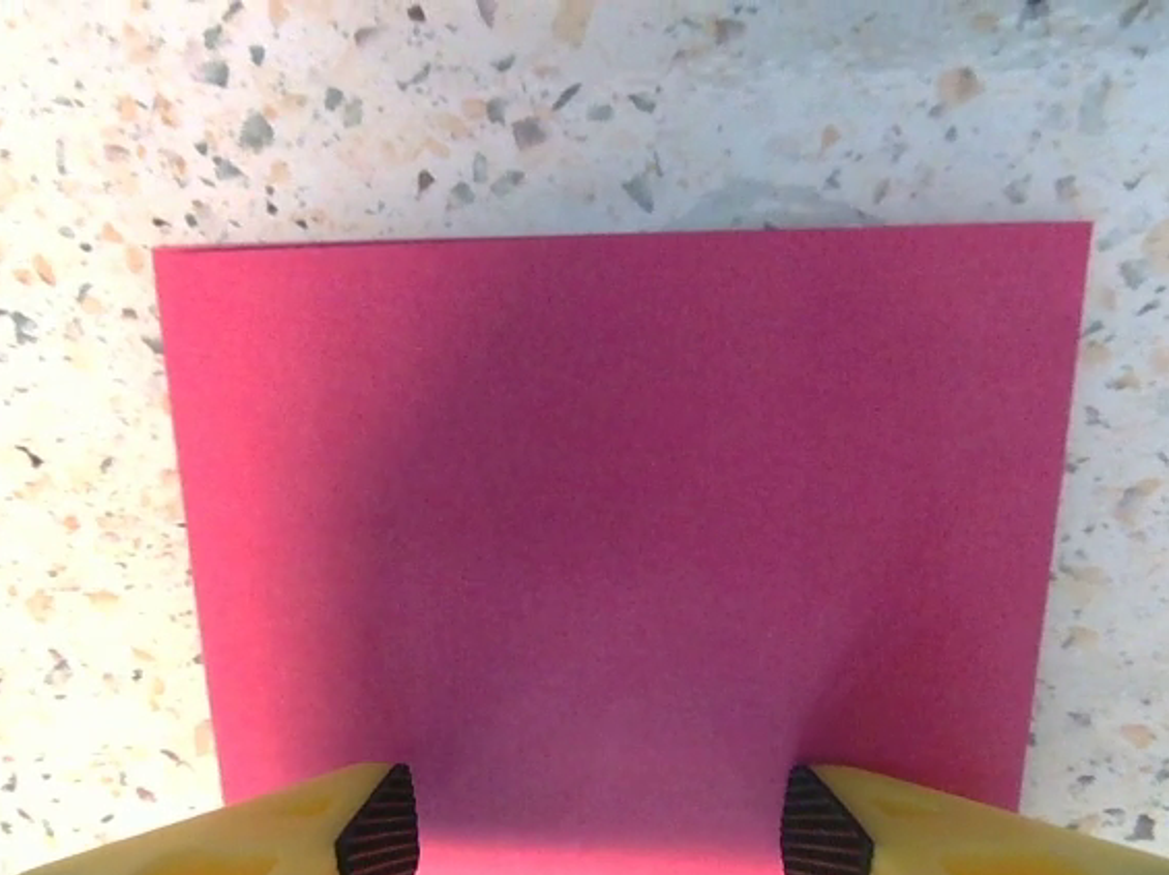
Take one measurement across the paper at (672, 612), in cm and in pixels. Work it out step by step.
Physical span ≈ 9.4 cm
Edges: (201, 627), (1043, 602)
Span in pixels = sqrt((1043 - 201)^2 + (627 - 602)^2) = 842 px
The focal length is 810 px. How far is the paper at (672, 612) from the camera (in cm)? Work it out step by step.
Distance from the camera = focal length * physical span / span in pixels = 810 * 9.4 / 842 = 9.0 cm
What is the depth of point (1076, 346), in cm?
7.6
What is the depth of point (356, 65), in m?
0.081
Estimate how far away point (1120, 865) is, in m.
0.065
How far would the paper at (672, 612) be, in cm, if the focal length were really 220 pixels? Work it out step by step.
Distance from the camera = focal length * physical span / span in pixels = 220 * 9.4 / 842 = 2.5 cm
